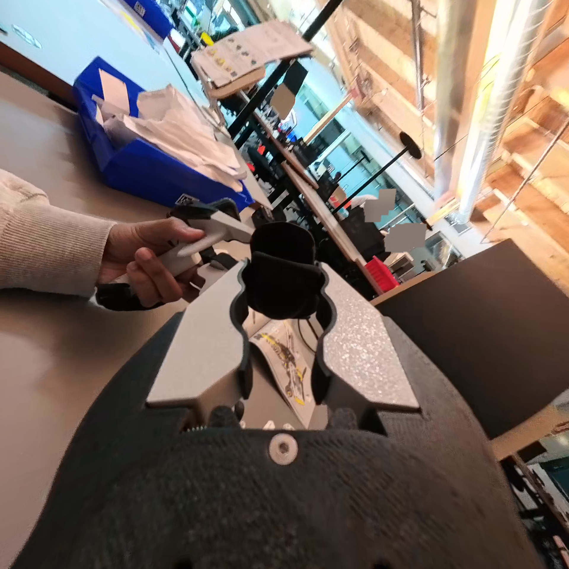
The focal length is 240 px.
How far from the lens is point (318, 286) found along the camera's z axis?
12.0 centimetres

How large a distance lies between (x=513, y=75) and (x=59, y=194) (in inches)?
137.06

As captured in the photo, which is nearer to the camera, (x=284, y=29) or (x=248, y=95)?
(x=284, y=29)

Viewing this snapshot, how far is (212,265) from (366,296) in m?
1.849

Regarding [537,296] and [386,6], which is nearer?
[537,296]

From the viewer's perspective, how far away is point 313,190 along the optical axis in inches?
112.65

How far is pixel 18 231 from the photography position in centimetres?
19.2

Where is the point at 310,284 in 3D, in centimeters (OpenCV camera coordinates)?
(1.3, 0.0, 11.9)

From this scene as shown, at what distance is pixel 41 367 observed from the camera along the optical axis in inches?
7.97

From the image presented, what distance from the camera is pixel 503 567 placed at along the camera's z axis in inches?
1.44

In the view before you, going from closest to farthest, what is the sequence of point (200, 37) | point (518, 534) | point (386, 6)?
point (518, 534)
point (200, 37)
point (386, 6)

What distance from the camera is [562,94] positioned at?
2.375m

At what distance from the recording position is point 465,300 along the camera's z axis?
50.3cm

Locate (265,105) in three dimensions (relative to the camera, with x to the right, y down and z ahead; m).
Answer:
(-0.243, -2.279, 3.037)

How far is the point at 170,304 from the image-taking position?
344mm

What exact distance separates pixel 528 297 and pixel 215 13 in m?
5.726

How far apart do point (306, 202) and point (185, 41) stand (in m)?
3.300

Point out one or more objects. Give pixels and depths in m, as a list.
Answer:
- black rubber tire (280, 286): 0.120 m
- open instruction booklet (283, 354): 0.446 m
- paper-filled blue bin (154, 172): 0.389 m
- dark box (477, 323): 0.485 m
